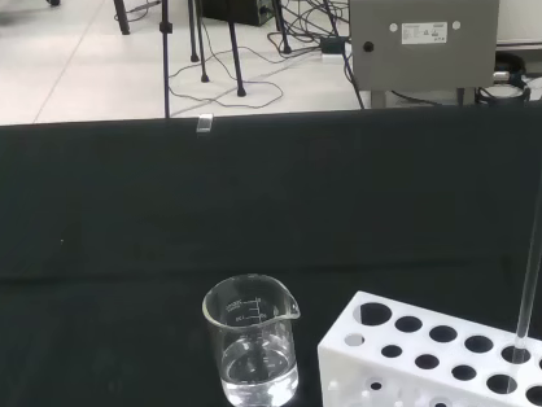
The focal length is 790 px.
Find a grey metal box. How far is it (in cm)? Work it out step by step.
Location: (390, 57)
Opposite edges: (352, 36), (495, 36)
Size in the image = 495 − 352 = 143 px
Real size ≈ 43.5 cm
Depth = focal length × real size / size in the image = 790 × 43.5 / 143 = 240.3 cm
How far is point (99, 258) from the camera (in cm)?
83.1
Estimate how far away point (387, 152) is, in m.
0.983
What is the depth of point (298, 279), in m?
0.797
